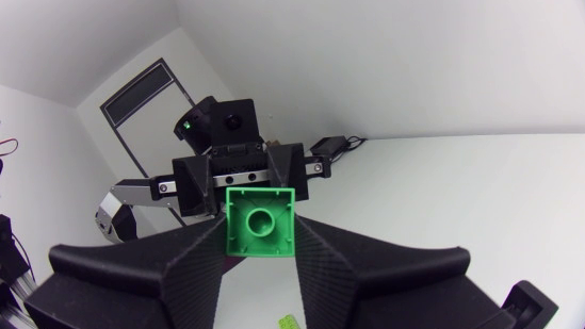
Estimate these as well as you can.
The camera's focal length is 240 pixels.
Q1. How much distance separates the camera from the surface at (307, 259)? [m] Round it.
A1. Approximately 0.08 meters

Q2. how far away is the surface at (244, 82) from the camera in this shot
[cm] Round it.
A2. Approximately 207 centimeters

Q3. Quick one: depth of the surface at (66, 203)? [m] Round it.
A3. Approximately 1.23 meters

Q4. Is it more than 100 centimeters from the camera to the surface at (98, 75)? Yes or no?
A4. Yes

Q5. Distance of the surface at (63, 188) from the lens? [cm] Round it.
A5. Approximately 128 centimeters

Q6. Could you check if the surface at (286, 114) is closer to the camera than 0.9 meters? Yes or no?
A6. No

